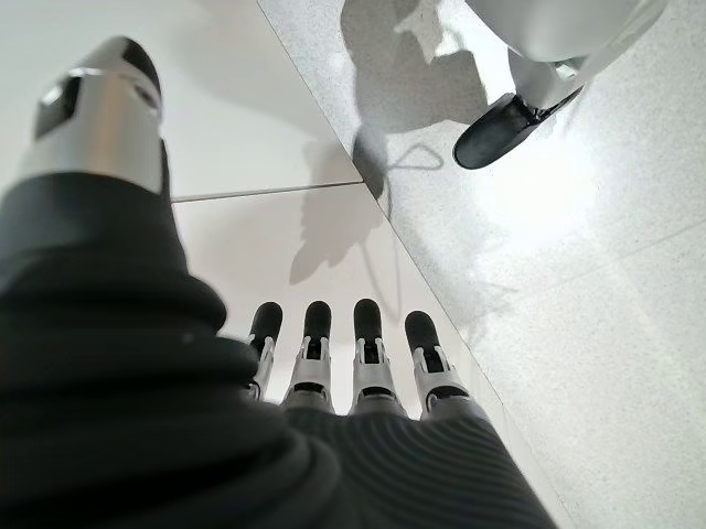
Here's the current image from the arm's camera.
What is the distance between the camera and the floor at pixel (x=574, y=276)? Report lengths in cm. 55.8 cm.
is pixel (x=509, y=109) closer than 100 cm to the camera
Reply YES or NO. YES.
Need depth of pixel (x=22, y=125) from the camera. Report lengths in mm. 131 mm.
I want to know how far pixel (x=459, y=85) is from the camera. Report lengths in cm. 55.0 cm.
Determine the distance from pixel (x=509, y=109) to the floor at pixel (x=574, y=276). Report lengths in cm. 27.9 cm.
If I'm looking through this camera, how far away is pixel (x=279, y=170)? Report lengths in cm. 29.7 cm.
